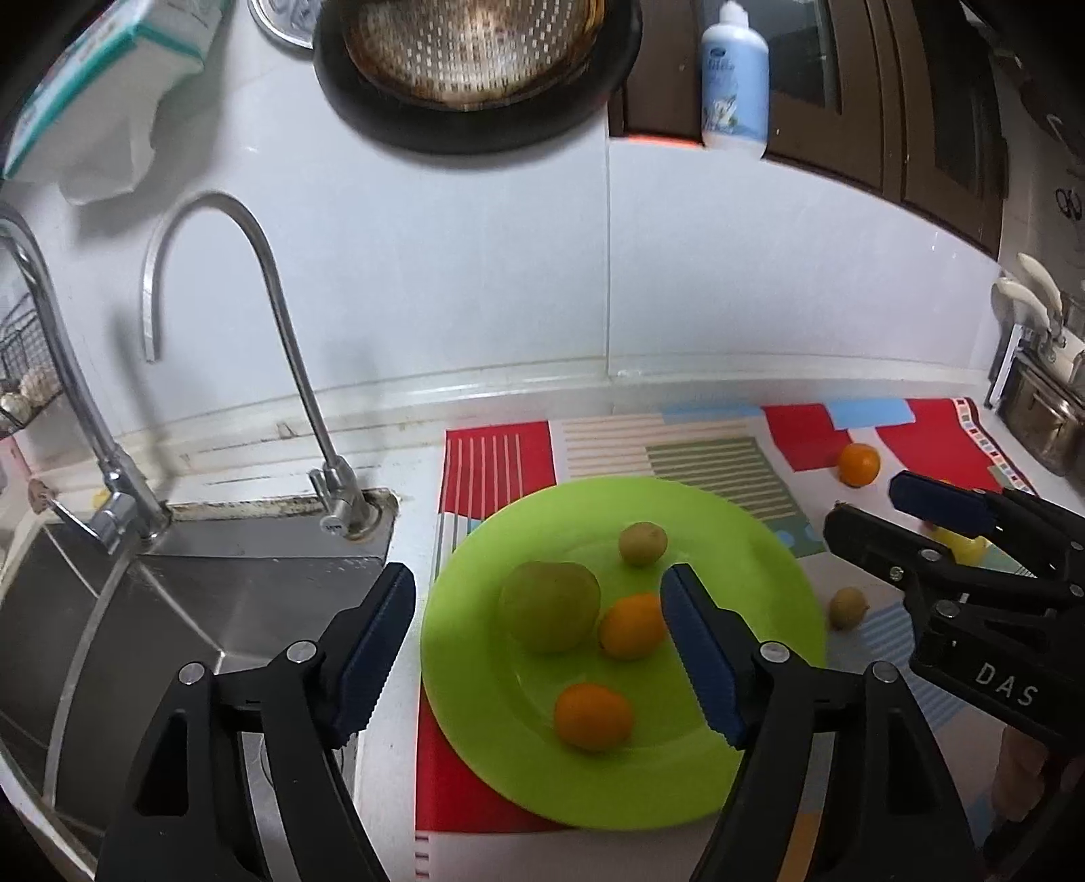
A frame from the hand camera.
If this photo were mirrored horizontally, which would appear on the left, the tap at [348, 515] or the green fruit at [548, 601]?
the green fruit

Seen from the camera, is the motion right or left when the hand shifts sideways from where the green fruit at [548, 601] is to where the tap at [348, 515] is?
left

